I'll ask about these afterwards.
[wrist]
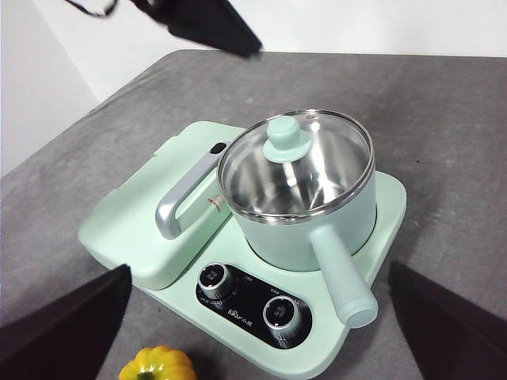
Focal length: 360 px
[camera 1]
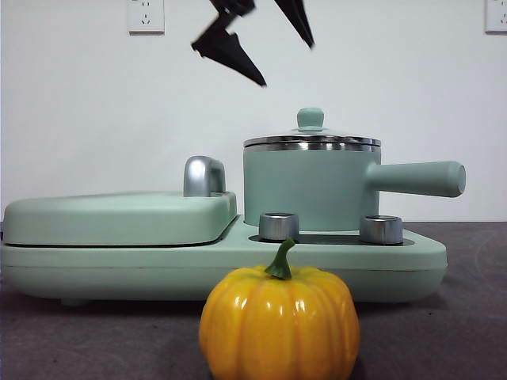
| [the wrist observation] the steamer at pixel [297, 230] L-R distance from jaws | 3.3 centimetres to the right. |
